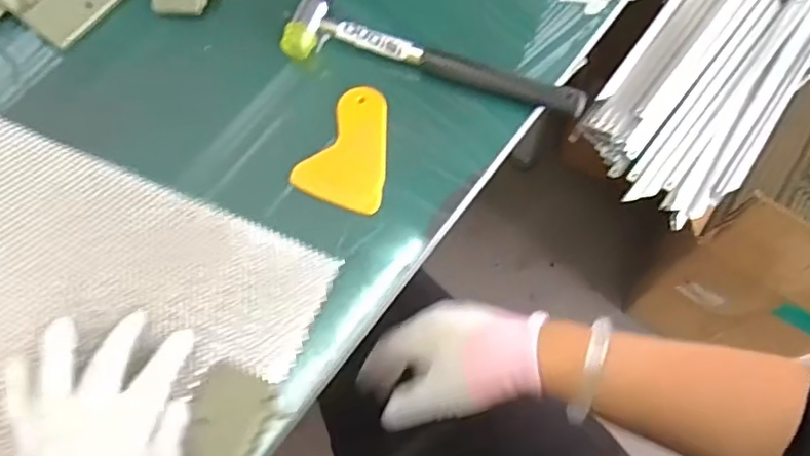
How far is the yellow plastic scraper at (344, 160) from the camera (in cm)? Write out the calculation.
Edge pixels: (358, 86), (358, 214)
Actual span ≈ 9.9 cm
Span in pixels = 214 - 86 = 128 px
Focal length ≈ 630 px
Distance = focal length · actual span / span in pixels = 630 · 9.9 / 128 = 48.7 cm
